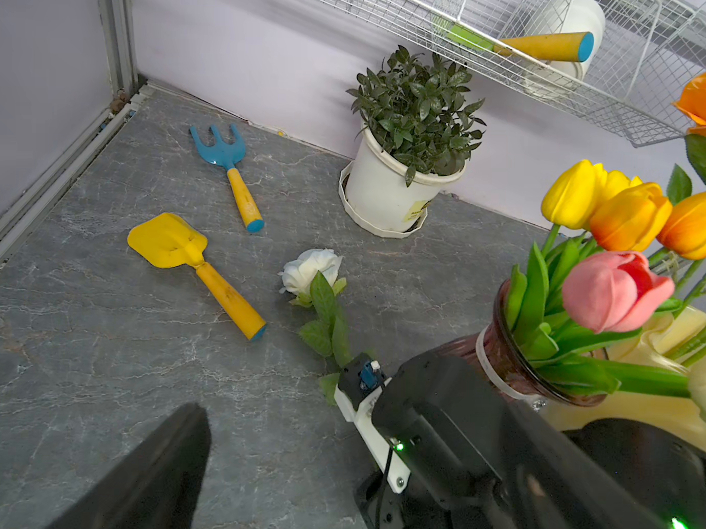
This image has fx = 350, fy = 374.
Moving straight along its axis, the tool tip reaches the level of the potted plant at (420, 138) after 412 mm.
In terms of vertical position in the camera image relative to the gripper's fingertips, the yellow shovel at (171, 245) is further up.
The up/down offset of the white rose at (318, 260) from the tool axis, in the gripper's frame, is 138 mm down.
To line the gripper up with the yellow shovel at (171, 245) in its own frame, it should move 207 mm to the left and 116 mm down.
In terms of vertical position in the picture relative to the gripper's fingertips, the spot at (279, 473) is further down.
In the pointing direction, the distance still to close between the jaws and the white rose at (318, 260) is 294 mm.
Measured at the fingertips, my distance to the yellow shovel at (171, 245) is 375 mm.
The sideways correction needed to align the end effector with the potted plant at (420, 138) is 101 mm to the right.
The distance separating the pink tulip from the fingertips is 144 mm.
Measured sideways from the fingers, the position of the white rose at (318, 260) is 36 mm to the left.
